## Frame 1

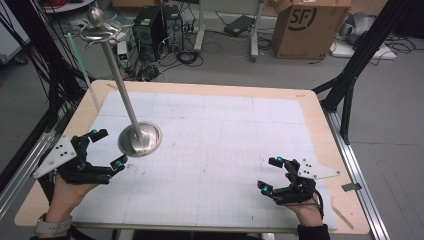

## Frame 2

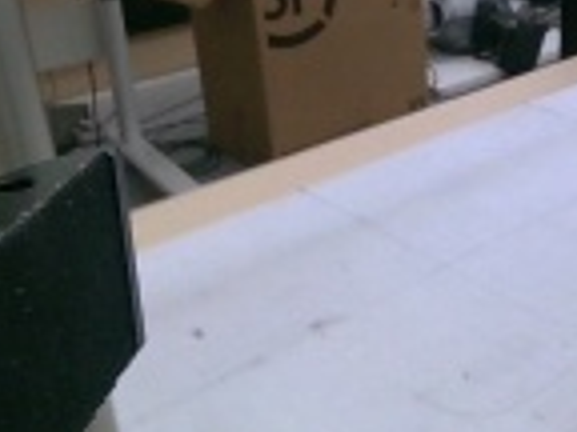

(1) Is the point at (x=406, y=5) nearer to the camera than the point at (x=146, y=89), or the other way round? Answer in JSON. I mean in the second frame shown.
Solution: {"value": "point at (x=406, y=5)"}
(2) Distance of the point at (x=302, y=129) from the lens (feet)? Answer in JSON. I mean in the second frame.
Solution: {"value_ft": 7.0}
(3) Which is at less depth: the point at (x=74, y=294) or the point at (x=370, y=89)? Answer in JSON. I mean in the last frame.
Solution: {"value": "point at (x=74, y=294)"}
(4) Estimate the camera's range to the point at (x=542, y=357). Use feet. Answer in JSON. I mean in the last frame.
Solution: {"value_ft": 1.2}
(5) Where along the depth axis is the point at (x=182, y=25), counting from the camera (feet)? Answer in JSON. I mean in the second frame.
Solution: {"value_ft": 9.6}
